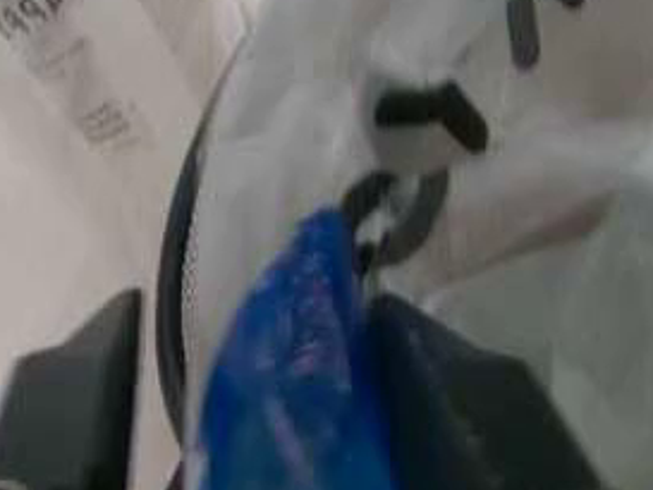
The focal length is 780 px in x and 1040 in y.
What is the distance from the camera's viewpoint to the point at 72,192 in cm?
44.8

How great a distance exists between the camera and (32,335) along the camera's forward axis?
17.03 inches

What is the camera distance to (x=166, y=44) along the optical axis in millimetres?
490

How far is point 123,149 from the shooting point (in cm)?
47.0

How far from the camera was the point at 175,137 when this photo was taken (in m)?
0.496

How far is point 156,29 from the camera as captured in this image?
1.574 feet

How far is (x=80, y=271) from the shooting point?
45.4 cm

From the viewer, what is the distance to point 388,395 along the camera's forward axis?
0.133 meters

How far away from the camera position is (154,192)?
487 millimetres
